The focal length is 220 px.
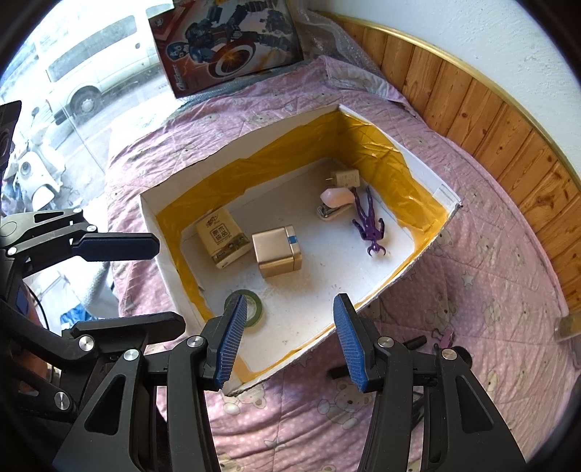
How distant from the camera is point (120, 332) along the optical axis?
7.0 centimetres

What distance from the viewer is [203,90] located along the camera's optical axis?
0.542m

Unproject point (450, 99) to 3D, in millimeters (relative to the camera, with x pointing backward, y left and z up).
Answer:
(-367, -413, 358)

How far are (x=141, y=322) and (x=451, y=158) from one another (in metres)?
0.618

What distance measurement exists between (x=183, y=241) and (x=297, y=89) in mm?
505

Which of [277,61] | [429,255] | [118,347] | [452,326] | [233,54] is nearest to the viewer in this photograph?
[118,347]

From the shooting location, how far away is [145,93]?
773 millimetres

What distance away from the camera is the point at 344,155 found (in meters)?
0.350

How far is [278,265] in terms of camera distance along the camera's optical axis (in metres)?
0.256

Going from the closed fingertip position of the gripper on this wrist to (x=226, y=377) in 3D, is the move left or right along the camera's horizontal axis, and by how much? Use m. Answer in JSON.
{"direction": "left", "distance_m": 0.025}

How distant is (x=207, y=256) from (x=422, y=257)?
32.3 centimetres

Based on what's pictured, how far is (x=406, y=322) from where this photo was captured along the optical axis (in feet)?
0.842

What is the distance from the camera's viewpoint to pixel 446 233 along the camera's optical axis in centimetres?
31.8

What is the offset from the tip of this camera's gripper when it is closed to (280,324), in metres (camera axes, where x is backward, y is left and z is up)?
(-0.133, 0.010, -0.066)

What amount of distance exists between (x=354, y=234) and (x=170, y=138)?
46.0 cm

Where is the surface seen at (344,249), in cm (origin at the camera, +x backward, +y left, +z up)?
(-30.7, -7.9, -1.2)

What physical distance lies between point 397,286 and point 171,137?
21.73 inches

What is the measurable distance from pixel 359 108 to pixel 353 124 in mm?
272

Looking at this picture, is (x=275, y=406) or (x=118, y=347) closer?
(x=118, y=347)

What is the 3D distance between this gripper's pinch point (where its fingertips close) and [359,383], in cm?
6.8

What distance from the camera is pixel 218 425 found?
0.633 feet

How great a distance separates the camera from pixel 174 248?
9.99 inches

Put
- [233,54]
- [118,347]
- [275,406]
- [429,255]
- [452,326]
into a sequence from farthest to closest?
[233,54]
[429,255]
[452,326]
[275,406]
[118,347]

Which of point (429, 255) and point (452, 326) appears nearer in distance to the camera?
point (452, 326)

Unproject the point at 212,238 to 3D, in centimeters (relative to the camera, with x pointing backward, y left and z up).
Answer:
(-28.8, 10.0, 0.2)

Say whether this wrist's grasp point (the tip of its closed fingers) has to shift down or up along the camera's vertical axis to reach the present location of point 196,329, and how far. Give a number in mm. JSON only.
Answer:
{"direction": "down", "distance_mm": 34}

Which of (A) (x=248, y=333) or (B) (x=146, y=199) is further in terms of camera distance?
(A) (x=248, y=333)
